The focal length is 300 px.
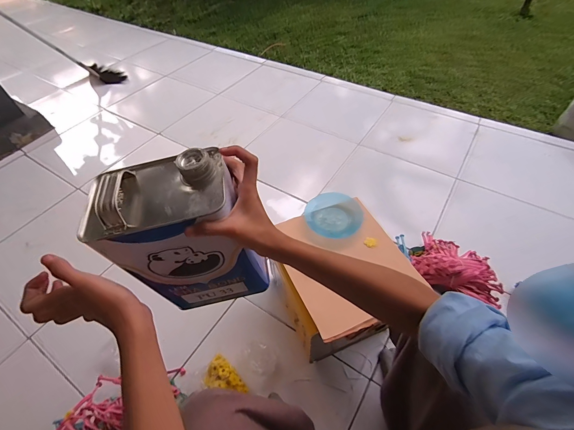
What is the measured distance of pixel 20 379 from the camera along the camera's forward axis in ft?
2.314

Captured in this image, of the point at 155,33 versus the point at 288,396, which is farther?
the point at 155,33

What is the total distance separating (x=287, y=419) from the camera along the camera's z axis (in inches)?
15.26

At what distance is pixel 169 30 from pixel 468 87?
227.1 centimetres

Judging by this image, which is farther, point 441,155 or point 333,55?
point 333,55

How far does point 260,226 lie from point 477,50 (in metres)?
2.538

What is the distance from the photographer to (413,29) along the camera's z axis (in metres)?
2.320

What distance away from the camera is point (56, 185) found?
114.8 centimetres

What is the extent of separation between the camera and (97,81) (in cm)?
163.7

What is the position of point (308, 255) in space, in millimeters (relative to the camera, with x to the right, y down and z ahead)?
(26, 49, 357)

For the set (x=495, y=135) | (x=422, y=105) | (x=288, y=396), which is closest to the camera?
(x=288, y=396)

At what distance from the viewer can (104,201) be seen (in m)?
0.321

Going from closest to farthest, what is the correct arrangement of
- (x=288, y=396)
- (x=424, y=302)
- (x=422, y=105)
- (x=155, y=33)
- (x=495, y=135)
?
(x=424, y=302), (x=288, y=396), (x=495, y=135), (x=422, y=105), (x=155, y=33)

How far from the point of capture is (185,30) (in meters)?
2.443

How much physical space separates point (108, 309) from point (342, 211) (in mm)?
495

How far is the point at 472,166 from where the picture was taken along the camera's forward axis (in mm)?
1324

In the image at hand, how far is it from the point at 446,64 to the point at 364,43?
60.6 centimetres

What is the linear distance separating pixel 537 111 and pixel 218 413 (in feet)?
7.238

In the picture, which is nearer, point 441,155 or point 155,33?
point 441,155

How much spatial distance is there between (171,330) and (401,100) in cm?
131.6

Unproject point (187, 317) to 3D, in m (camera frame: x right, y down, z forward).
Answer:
(-0.257, 0.264, 0.761)

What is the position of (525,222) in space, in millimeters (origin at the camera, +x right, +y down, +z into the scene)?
(796, 26, 987)

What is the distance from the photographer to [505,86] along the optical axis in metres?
1.848
